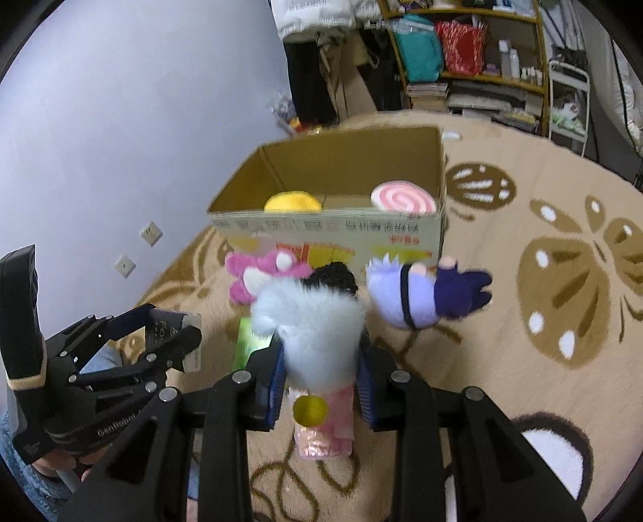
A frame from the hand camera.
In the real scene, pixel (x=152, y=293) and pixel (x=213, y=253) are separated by 16 cm, point to point.
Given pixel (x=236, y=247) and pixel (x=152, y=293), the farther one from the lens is pixel (x=152, y=293).
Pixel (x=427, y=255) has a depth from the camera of 19 cm.
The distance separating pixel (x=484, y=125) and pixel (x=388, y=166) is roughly 34 cm.
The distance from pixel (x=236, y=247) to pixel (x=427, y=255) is 22 cm.
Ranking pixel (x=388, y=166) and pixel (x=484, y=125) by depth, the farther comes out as pixel (x=484, y=125).
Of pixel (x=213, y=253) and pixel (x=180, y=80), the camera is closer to pixel (x=213, y=253).
